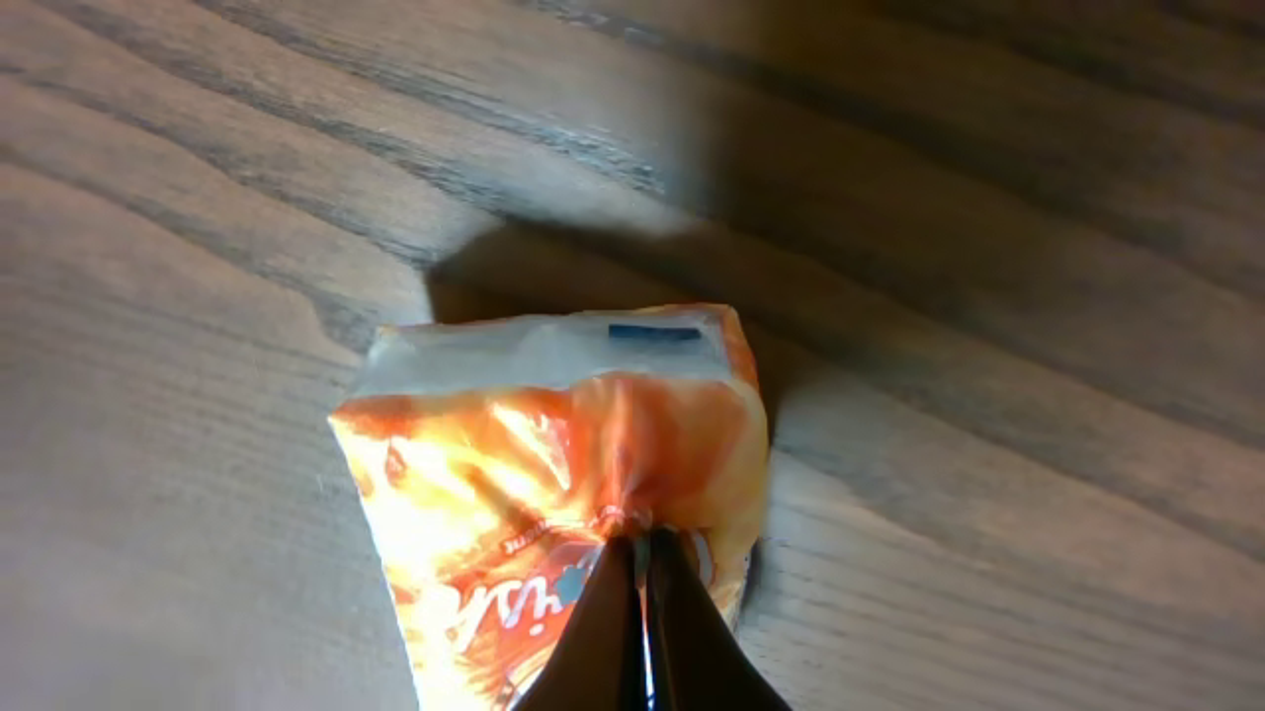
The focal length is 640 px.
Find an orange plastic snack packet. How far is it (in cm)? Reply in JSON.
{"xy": [542, 433], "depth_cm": 8.2}
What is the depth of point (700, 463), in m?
0.09
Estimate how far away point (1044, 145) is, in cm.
7.3
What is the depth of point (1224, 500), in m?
0.09
